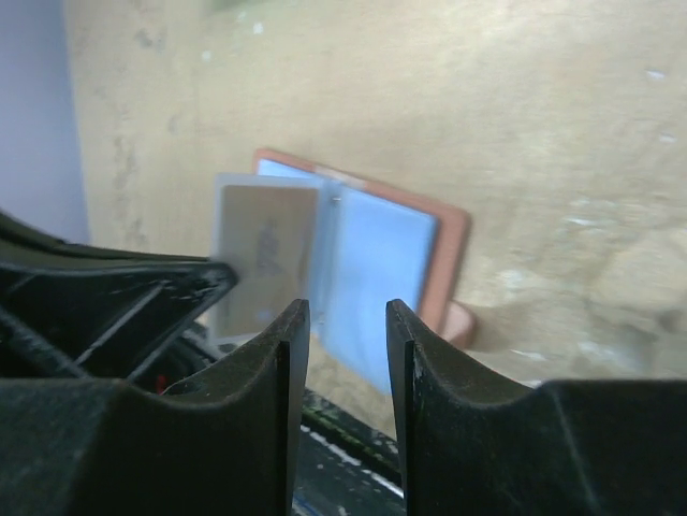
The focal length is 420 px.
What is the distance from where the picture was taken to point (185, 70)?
0.339m

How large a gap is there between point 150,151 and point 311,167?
0.818ft

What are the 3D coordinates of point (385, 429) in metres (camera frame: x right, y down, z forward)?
(0.020, 0.093, 0.236)

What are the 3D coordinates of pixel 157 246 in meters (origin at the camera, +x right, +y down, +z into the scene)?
(-0.204, -0.018, 0.443)

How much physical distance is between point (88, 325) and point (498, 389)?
185 mm

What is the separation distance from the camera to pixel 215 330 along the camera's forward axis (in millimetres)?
225

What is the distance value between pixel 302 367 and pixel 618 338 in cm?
11.0

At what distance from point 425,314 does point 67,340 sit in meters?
0.162

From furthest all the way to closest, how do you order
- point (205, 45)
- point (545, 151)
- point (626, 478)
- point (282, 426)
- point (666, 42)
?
point (205, 45), point (545, 151), point (666, 42), point (282, 426), point (626, 478)

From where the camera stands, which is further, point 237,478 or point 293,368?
point 293,368

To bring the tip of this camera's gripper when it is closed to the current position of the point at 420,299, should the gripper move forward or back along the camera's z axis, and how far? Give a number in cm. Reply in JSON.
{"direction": "forward", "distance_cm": 5.1}

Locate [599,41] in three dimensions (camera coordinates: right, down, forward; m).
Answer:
(0.081, -0.072, 0.136)

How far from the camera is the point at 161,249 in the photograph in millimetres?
434

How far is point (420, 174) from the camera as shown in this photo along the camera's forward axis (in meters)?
0.193

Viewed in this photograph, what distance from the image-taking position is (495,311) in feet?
0.580

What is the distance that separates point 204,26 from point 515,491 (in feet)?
1.163

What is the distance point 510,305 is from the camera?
17.2 centimetres

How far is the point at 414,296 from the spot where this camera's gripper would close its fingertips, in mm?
61

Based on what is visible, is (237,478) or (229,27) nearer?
(237,478)

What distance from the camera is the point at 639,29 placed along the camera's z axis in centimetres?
12.8

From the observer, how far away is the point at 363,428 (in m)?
0.251

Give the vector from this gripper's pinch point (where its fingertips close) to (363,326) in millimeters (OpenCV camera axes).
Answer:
(8, 19, 84)

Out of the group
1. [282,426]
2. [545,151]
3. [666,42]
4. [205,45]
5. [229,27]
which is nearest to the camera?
[282,426]

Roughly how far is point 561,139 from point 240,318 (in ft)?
0.576

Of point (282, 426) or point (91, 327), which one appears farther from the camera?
point (91, 327)

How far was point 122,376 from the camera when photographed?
19.7 cm

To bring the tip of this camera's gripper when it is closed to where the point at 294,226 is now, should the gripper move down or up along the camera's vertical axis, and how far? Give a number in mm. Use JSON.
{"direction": "up", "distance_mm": 36}
